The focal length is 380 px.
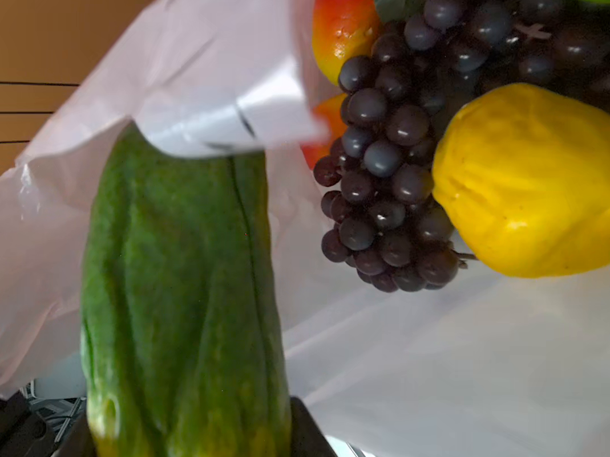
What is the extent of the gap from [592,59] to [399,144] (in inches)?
2.97

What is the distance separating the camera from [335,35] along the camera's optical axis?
25.0 centimetres

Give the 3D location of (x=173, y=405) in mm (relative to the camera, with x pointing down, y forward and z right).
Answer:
(29, 67, -23)

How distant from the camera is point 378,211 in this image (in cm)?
22.6

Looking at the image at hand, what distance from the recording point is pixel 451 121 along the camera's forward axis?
8.29 inches

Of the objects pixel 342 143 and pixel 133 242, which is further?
pixel 342 143

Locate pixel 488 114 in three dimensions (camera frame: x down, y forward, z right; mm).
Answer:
(-48, 193, 77)

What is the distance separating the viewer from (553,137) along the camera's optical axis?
175 millimetres

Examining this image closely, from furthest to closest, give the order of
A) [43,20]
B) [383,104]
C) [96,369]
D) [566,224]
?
[43,20] > [383,104] > [566,224] > [96,369]

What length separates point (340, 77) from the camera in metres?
0.234

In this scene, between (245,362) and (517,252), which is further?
(517,252)

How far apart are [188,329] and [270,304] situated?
1.8 centimetres

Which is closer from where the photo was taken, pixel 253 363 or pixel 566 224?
pixel 253 363

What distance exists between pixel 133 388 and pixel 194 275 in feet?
0.071

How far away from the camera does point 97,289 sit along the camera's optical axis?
0.221ft

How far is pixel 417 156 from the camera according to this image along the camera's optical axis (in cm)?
22.3

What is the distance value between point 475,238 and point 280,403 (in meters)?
0.144

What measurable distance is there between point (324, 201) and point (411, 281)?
0.066 meters

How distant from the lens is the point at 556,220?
17.5 cm

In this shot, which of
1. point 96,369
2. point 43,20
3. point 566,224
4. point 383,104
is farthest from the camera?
point 43,20

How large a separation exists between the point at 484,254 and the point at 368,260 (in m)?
0.058

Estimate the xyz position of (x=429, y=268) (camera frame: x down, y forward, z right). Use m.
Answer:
(0.018, 0.223, 0.060)

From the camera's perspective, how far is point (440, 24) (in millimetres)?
202
